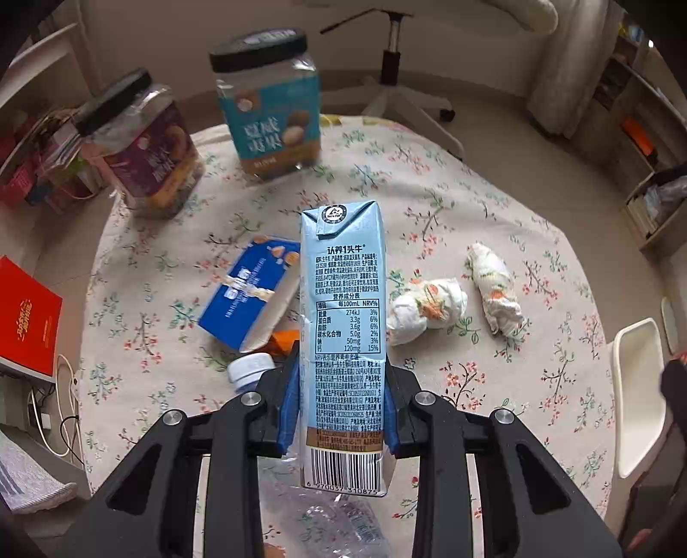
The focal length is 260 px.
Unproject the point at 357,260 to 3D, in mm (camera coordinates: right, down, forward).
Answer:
(7, -9, 99)

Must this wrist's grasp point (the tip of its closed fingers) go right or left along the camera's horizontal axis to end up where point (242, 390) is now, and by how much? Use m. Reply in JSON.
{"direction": "left", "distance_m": 0.061}

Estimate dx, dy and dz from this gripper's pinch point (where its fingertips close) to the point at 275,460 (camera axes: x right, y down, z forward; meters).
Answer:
(-0.046, 0.096, 0.031)

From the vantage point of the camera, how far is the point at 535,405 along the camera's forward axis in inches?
6.81

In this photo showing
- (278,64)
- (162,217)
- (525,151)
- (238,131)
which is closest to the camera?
(278,64)

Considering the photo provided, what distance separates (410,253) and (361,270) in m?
0.155

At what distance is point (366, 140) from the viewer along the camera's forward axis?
0.994 ft

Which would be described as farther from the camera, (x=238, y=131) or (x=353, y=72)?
(x=353, y=72)

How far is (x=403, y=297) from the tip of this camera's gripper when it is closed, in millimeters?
78

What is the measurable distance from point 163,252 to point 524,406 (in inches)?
15.10

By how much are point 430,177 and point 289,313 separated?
220 millimetres

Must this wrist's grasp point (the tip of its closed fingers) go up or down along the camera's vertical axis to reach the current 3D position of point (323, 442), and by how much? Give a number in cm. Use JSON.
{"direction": "down", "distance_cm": 2.4}

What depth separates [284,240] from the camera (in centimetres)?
20.9

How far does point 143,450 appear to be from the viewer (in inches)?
1.88

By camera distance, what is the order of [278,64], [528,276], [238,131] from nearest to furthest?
1. [278,64]
2. [238,131]
3. [528,276]

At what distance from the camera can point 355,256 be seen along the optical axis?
0.100 metres

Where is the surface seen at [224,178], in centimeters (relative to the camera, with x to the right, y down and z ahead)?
(-13.6, -12.6, 27.8)

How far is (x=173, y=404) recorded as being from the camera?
0.175 meters

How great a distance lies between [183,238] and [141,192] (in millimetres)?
73

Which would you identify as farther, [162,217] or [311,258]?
[162,217]

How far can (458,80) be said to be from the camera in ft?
2.873

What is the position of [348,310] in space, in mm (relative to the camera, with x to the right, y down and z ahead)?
(3, 9, 96)

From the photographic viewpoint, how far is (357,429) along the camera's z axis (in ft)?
0.278

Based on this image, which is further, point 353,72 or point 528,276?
point 353,72

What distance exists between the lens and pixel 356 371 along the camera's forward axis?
91mm

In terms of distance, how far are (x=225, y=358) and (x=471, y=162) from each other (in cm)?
84.9

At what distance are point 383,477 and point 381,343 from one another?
5.2 cm
